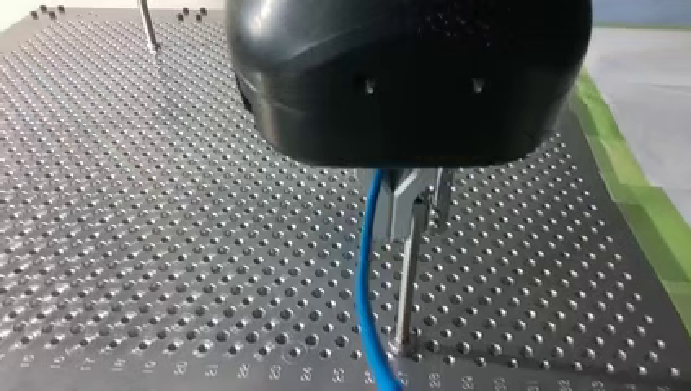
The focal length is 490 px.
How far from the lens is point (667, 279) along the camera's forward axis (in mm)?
373

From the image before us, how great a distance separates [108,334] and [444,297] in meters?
0.233

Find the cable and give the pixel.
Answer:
(364, 276)

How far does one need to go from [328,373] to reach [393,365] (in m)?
0.042

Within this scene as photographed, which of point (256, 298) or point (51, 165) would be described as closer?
point (256, 298)

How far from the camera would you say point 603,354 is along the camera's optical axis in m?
0.323

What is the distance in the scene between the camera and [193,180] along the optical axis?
470 mm

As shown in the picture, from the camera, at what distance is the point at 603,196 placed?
0.450m

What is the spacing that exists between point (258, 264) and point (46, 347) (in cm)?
14.9

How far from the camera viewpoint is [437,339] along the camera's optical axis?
0.331 m

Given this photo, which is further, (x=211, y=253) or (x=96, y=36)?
(x=96, y=36)

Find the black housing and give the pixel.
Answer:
(408,80)

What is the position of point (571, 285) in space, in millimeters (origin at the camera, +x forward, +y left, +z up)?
(368, -163, -56)

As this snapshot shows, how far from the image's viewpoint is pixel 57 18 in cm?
79.3

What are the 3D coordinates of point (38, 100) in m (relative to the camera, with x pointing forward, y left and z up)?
(0.588, 0.370, 0.131)

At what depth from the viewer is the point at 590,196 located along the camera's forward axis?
45.0 centimetres

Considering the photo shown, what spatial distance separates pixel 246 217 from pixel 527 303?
0.235 metres

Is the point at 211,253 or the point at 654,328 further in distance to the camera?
the point at 211,253

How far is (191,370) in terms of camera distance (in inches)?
12.36
